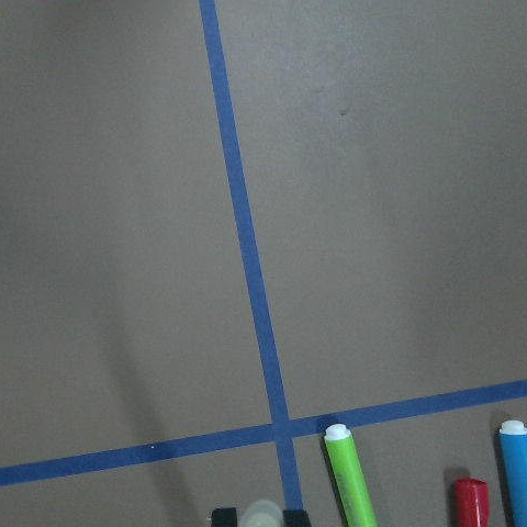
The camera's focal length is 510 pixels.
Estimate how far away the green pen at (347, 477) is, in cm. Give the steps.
Real span ≈ 1.5 cm
Endpoints: (336, 480), (363, 473)
Span in pixels = √((363 - 336)² + (480 - 473)²) = 28 px
Distance from the camera = focal length · real span / span in pixels = 510 · 1.5 / 28 = 27.3 cm
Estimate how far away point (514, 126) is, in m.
0.329
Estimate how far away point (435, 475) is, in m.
0.298
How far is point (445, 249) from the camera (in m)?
0.316
